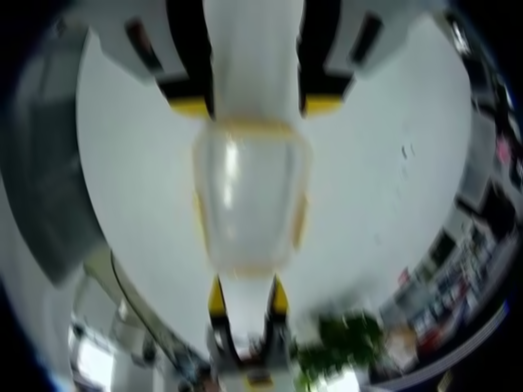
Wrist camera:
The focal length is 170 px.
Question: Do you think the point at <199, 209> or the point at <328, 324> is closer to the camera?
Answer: The point at <199, 209>

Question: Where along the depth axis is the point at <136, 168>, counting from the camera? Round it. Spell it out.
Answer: Twenty centimetres

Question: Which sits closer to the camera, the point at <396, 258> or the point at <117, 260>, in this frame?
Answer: The point at <117, 260>

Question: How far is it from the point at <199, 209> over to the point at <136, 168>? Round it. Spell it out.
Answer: Eleven centimetres

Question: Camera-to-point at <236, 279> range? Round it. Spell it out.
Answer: Thirty-three centimetres

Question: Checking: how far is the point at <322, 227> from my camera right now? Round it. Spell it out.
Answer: Twenty-nine centimetres

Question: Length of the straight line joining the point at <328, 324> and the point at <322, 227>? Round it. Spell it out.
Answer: Thirty-nine centimetres

